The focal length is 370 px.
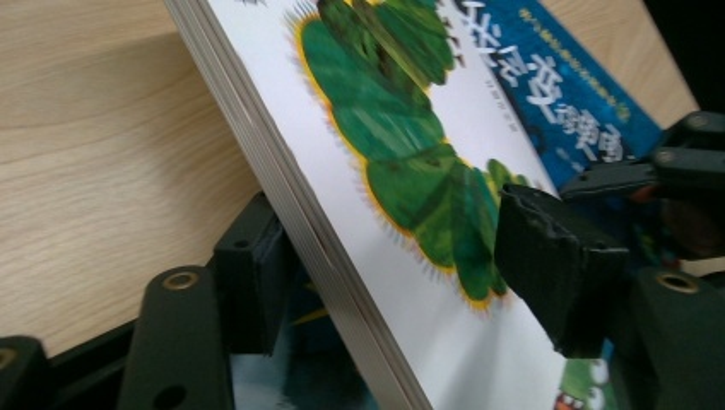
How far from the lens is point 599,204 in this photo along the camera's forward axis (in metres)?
0.206

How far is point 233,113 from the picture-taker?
0.079 meters

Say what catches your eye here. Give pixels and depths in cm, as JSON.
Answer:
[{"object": "white book", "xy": [402, 154], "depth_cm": 9.4}]

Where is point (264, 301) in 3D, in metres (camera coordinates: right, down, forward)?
(-0.019, 0.019, 0.073)

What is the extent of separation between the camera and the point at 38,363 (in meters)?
0.053

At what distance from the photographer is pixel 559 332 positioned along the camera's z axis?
0.244ft

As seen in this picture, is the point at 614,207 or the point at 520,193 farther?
the point at 614,207

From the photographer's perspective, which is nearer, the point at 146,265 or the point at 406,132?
the point at 406,132

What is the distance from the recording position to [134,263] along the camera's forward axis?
12.1 centimetres

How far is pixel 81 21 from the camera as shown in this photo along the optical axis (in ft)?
0.423

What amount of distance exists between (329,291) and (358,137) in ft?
0.116

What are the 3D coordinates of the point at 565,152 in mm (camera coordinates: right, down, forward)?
(110, -28, 201)

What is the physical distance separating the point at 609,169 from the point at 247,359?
166mm

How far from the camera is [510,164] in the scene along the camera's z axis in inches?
5.89

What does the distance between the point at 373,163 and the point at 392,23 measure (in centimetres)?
5.7

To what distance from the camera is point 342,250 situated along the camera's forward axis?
7.5 cm

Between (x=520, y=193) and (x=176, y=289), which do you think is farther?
(x=520, y=193)

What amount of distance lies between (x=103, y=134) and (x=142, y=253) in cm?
4.3
